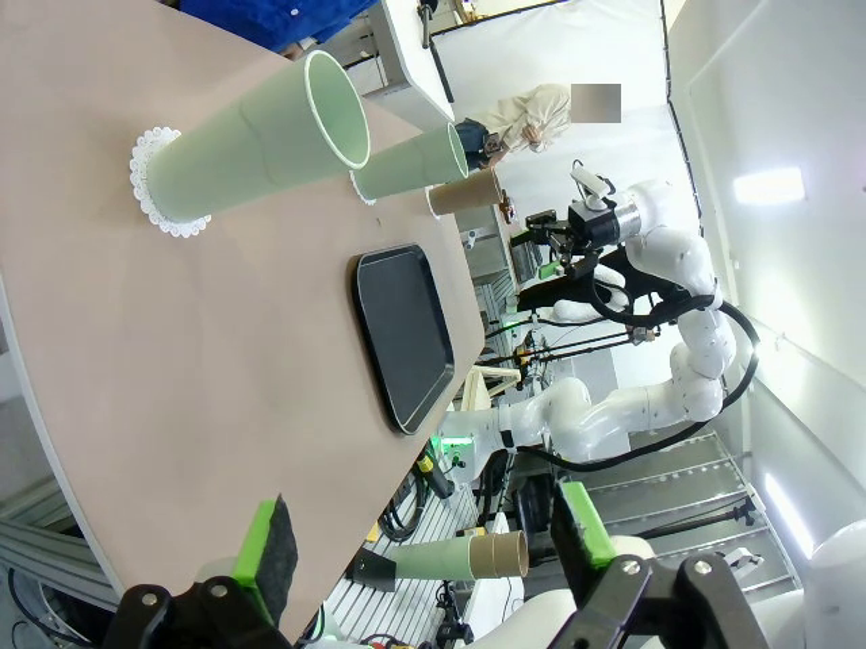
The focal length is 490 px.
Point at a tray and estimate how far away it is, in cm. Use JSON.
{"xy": [403, 331], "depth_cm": 82.6}
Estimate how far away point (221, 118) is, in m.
0.289
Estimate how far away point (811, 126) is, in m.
2.137
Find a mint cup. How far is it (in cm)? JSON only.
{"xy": [259, 142], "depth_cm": 27.6}
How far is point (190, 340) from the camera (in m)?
0.342
